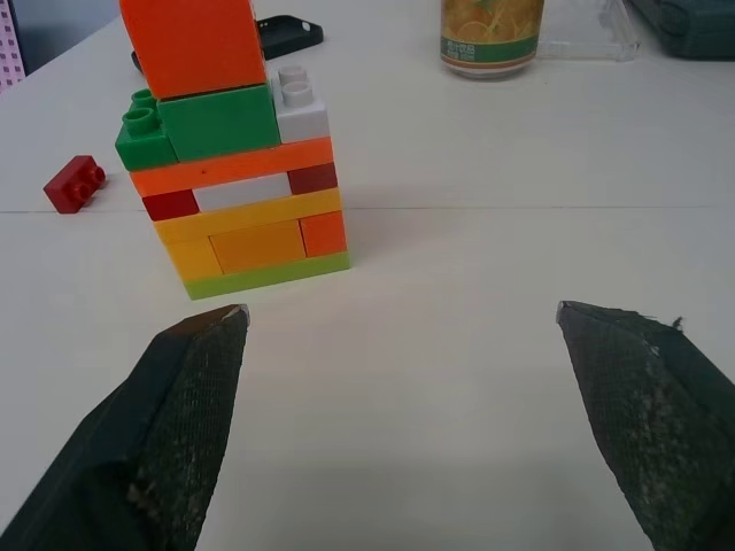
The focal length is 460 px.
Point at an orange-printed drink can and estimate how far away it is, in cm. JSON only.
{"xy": [488, 35], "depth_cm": 29.5}
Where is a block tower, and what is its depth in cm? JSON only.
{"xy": [223, 146], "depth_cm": 15.5}
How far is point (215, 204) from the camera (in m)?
0.168
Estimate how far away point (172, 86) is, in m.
0.142
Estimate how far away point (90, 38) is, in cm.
51.4
